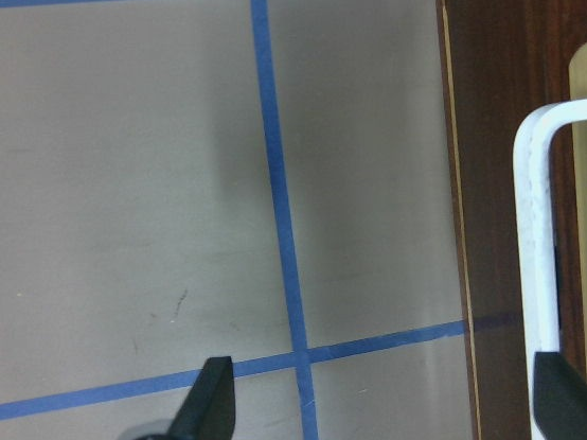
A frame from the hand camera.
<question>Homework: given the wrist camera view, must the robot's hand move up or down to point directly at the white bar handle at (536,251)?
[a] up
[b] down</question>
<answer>a</answer>
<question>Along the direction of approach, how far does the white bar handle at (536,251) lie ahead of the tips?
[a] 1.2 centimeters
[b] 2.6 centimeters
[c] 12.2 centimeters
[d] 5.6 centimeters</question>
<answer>b</answer>
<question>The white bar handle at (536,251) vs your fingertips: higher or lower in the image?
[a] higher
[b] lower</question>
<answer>a</answer>
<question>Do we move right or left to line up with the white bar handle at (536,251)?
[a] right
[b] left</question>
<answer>a</answer>
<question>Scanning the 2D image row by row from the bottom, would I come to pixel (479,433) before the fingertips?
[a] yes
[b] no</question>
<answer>a</answer>
